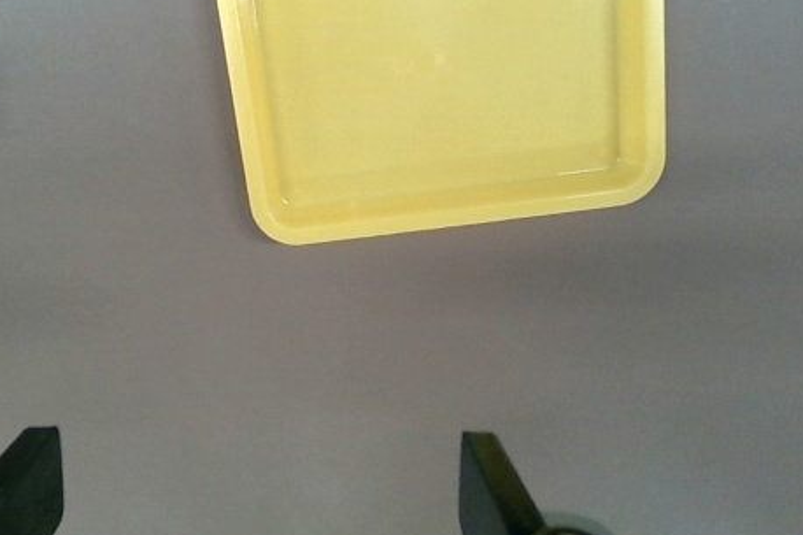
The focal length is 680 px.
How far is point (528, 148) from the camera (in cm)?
56.1
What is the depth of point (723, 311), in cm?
58.7
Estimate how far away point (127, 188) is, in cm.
57.7
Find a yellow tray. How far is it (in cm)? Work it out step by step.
Position in the image: (442, 39)
Opposite edges: (229, 81), (662, 22)
Size in the image = √((662 − 229)² + (81 − 22)²) = 437 px
Real size ≈ 33.1 cm
Distance from the camera = focal length × real size ÷ size in the image = 680 × 33.1 ÷ 437 = 51.5 cm
